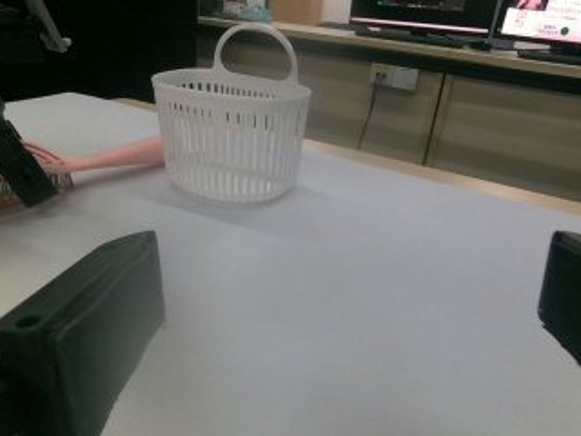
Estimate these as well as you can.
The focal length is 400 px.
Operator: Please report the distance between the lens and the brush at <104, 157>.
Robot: 0.363 metres
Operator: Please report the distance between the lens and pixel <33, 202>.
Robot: 0.297 metres
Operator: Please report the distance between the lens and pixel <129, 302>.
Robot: 0.074 metres
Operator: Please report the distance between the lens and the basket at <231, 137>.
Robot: 0.313 metres
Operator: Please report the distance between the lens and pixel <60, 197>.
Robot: 0.343 metres
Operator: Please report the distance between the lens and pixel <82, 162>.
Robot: 0.346 metres
